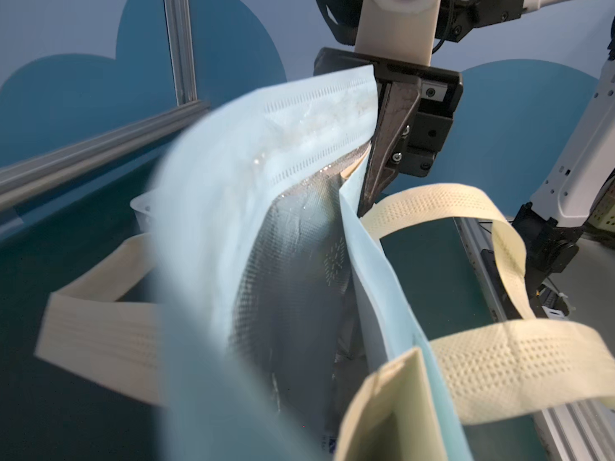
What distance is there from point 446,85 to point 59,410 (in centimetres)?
38.6

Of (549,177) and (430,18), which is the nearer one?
(430,18)

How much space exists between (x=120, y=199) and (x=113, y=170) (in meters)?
0.070

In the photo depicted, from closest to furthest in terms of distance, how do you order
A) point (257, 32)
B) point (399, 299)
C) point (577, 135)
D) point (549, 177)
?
point (399, 299), point (577, 135), point (549, 177), point (257, 32)

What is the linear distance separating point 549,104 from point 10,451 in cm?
93.1

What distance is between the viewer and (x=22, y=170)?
0.424m

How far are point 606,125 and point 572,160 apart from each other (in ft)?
0.163

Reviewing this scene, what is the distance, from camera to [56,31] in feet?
1.463

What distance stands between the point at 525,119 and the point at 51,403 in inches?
34.43

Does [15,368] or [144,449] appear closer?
[144,449]

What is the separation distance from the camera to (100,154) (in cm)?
50.7

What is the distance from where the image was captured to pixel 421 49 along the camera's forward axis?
0.170 m

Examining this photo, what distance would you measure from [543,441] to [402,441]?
0.378 metres

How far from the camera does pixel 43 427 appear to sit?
0.254 meters

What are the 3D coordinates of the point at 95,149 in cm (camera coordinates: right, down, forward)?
(-33.4, -12.0, 50.2)

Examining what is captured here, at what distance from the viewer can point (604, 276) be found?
1.769ft

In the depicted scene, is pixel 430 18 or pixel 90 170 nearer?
pixel 430 18

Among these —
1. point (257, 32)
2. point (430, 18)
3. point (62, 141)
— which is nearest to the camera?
point (430, 18)

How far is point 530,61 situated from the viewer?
21.36 inches

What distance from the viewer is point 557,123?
0.581 metres

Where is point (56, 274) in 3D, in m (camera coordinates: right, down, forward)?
(-0.299, 0.051, 0.378)

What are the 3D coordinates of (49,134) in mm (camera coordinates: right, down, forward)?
(-369, -130, 464)

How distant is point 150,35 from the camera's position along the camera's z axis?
58.9 centimetres
